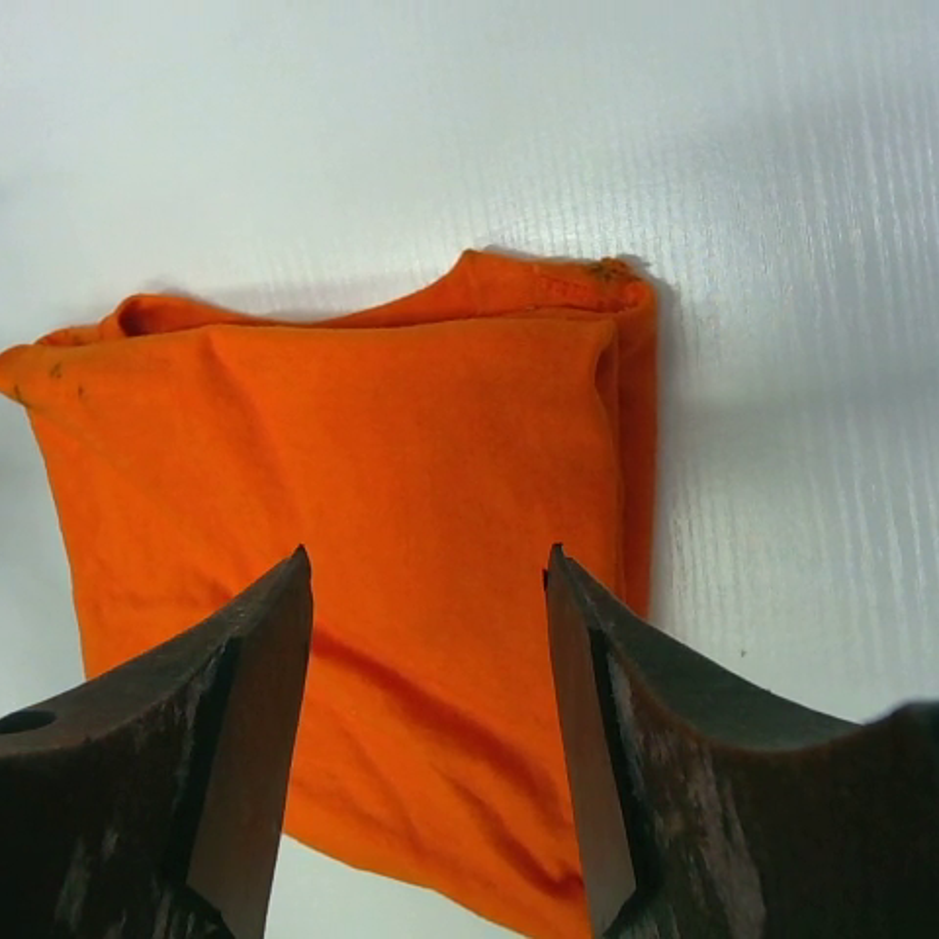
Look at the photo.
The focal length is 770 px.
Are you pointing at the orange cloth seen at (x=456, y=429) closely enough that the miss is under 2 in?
yes
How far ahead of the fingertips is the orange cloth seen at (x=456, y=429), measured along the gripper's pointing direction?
5.6 cm
